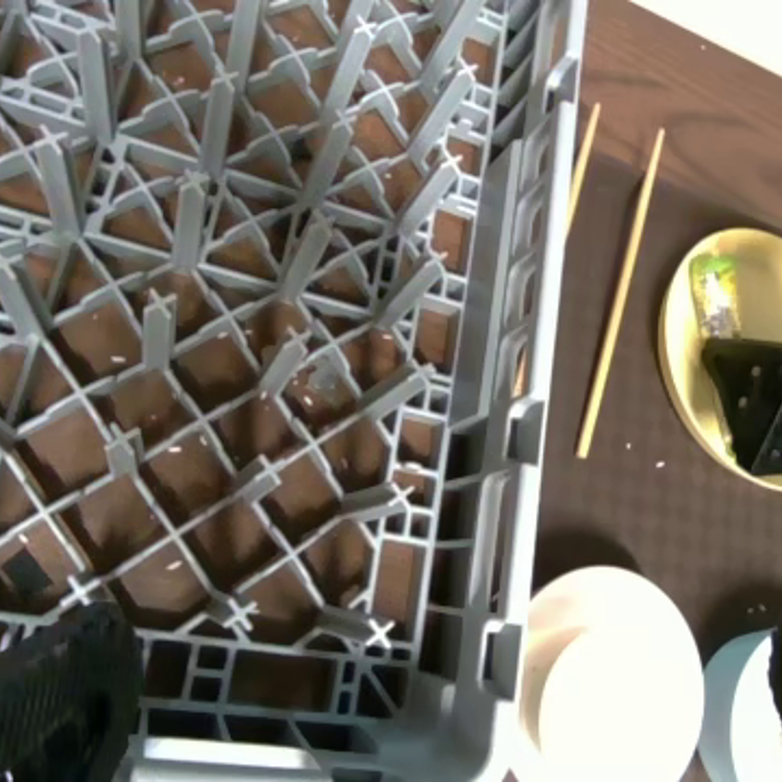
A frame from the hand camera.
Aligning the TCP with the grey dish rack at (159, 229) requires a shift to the left.
